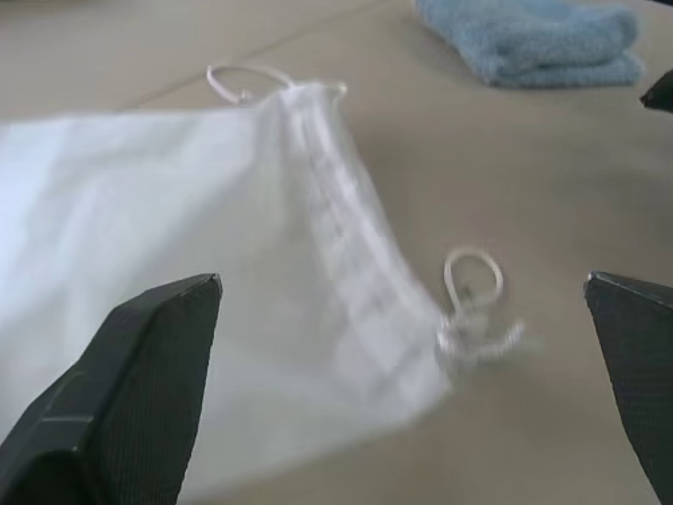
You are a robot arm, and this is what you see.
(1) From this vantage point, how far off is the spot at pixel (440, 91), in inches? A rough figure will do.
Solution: 13 inches.
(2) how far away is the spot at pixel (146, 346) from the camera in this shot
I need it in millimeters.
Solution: 70 millimeters.
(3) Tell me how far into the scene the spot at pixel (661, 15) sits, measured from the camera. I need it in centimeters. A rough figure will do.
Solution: 52 centimeters.
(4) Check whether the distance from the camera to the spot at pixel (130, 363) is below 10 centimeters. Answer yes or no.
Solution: Yes.
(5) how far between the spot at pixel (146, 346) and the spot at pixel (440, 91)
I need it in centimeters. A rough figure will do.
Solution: 30 centimeters.
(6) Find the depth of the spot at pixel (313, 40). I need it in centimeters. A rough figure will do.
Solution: 38 centimeters.
